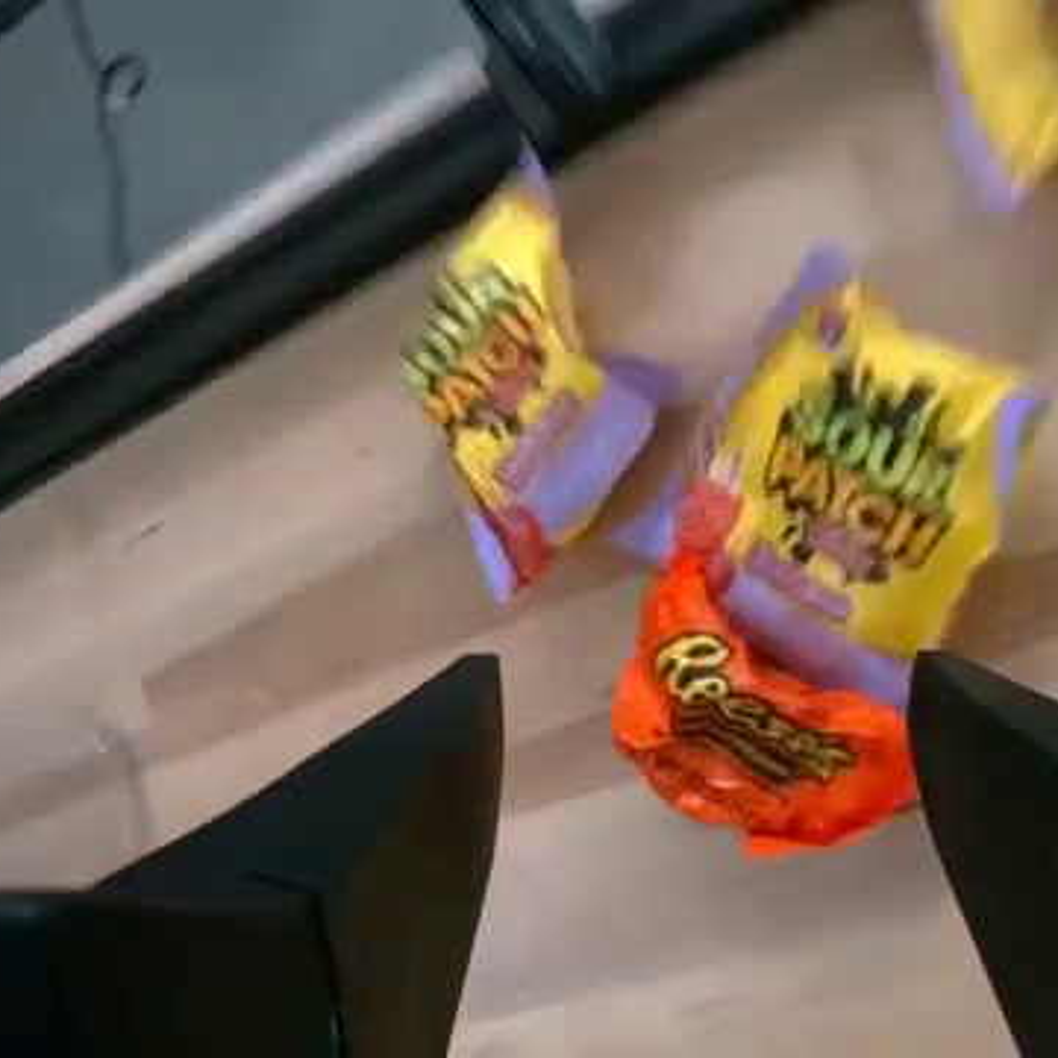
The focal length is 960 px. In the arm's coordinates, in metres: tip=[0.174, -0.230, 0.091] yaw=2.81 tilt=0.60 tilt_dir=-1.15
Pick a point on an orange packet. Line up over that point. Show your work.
Orange packet: at (745, 721)
Going straight down, the gripper lands at: (864, 650)
Gap right in the picture ≈ -0.021 m
Gap up in the picture ≈ -0.015 m
Picture right, in the arm's axes = (cos(yaw), sin(yaw)) = (cos(2.81), sin(2.81)) = (-0.946, 0.326)
Picture up, in the arm's axes = (-sin(yaw), cos(yaw)) = (-0.326, -0.946)
Move = gap right * picture right + gap up * picture up = -0.021 * (-0.946, 0.326) + (-0.015) * (-0.326, -0.946) = (0.025, 0.007) m
Goal = tip + move = (0.174, -0.230) + (0.025, 0.007) = (0.199, -0.223) m
Length of the move = sqrt(0.025^2 + 0.007^2) = 0.026 m
Lined up before the move (within 0.02 m)? 0.026 >= 0.02, so no
